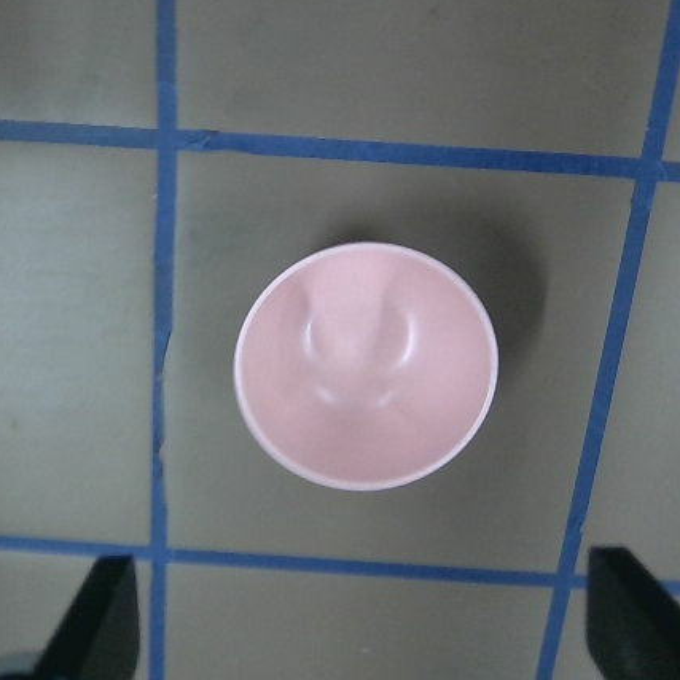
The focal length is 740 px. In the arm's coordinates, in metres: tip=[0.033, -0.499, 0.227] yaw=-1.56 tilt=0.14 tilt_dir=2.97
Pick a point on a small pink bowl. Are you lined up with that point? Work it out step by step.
Small pink bowl: pixel (368, 346)
Where the gripper would land: (339, 306)
Offset right in the picture ≈ 0.015 m
Offset up in the picture ≈ -0.022 m
Picture right, in the arm's axes = (cos(yaw), sin(yaw)) = (cos(-1.56), sin(-1.56)) = (0.011, -1.000)
Picture up, in the arm's axes = (-sin(yaw), cos(yaw)) = (1.000, 0.011)
Move = offset right × picture right + offset up × picture up = 0.015 × (0.011, -1.000) + (-0.022) × (1.000, 0.011) = (-0.022, -0.015) m
New position = tip + move = (0.033, -0.499) + (-0.022, -0.015) = (0.011, -0.514) m
Length of the move = √((-0.022)² + (-0.015)²) = 0.027 m
Lined up (within 0.02 m)? 0.027 ≥ 0.02, so no
